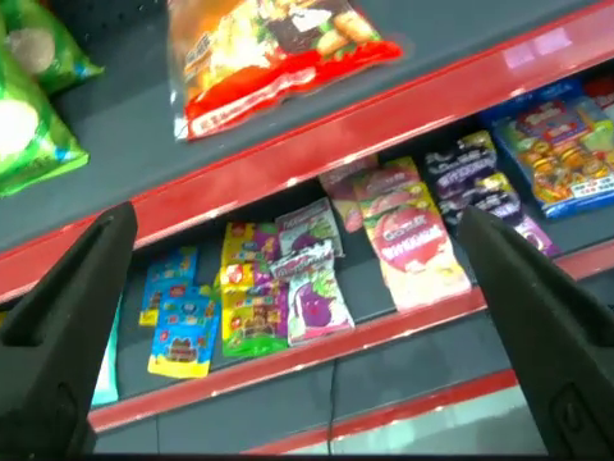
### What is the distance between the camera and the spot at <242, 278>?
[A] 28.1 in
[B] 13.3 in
A

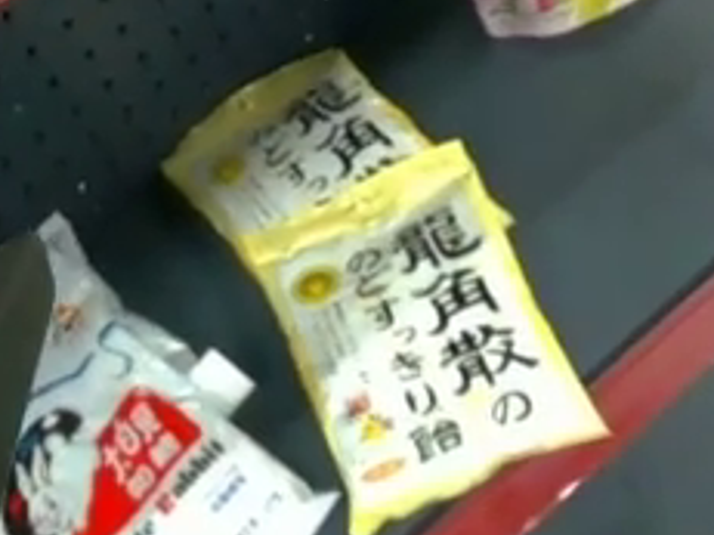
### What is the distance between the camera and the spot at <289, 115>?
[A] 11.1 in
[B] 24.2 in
B

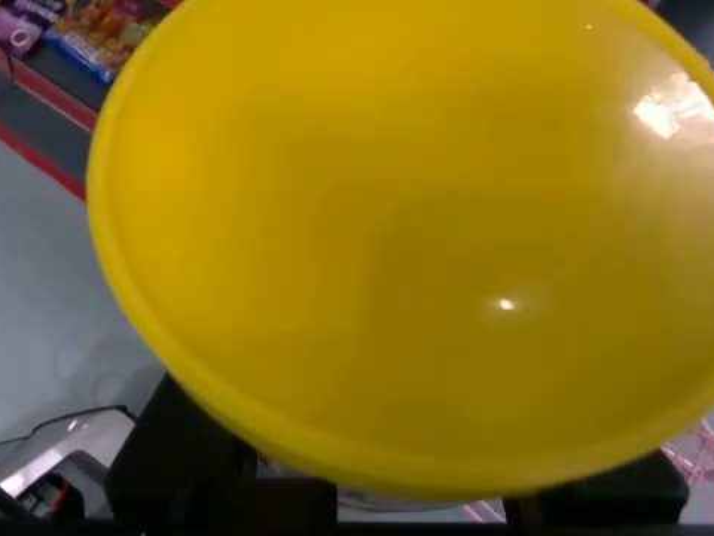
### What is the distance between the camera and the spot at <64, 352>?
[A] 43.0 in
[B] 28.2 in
A

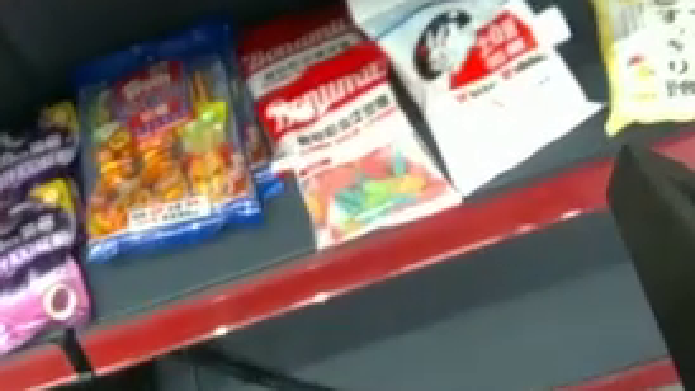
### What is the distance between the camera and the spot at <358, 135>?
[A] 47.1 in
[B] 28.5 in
B

